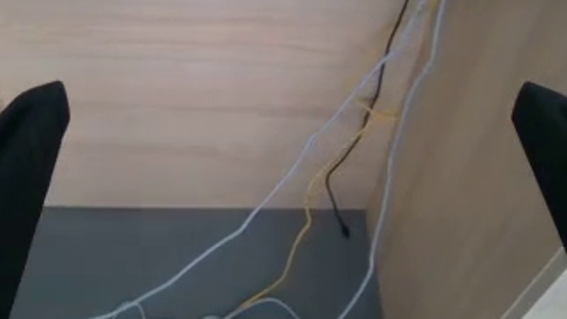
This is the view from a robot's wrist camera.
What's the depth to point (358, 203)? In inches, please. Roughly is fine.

53

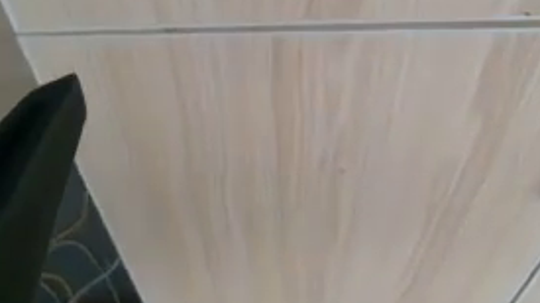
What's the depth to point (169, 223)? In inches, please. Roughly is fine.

27

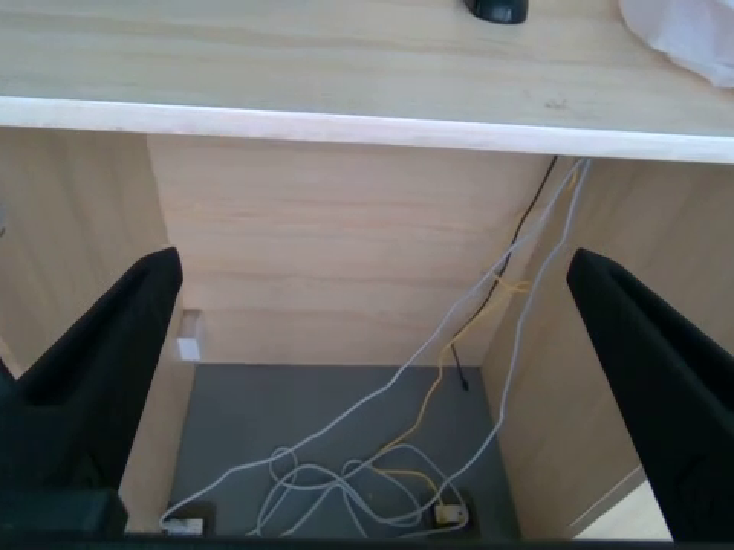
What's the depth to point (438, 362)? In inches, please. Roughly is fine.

53

